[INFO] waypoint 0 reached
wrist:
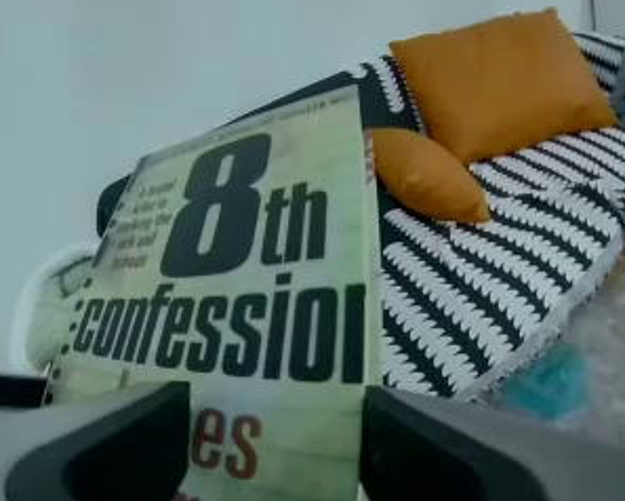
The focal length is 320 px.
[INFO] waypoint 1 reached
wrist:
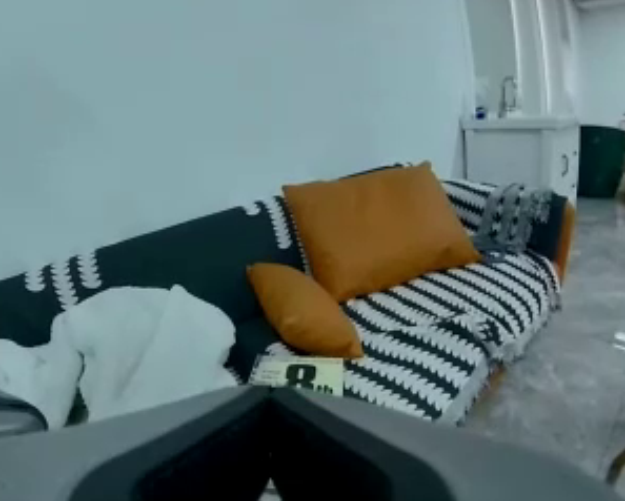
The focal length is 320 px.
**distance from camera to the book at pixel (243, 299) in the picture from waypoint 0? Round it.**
The z-distance from the camera to the book at pixel (243, 299) in the picture from waypoint 0 is 11 cm.

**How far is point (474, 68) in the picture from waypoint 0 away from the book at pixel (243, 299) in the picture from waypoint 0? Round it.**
The direct distance between point (474, 68) in the picture from waypoint 0 and the book at pixel (243, 299) in the picture from waypoint 0 works out to 82 cm.

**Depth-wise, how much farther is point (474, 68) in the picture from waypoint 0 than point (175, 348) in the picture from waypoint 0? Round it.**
Depth-wise, point (474, 68) in the picture from waypoint 0 exceeds point (175, 348) in the picture from waypoint 0 by 55 cm.

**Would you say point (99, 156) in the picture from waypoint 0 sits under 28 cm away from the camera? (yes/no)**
No.

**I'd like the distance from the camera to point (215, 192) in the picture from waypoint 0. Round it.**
Point (215, 192) in the picture from waypoint 0 has a depth from the camera of 13 cm.

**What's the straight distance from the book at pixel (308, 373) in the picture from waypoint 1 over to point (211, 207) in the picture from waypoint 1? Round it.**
Measured point to point, the book at pixel (308, 373) in the picture from waypoint 1 and point (211, 207) in the picture from waypoint 1 are 53 cm apart.

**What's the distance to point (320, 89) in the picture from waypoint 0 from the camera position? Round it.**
Point (320, 89) in the picture from waypoint 0 has a depth from the camera of 75 cm.

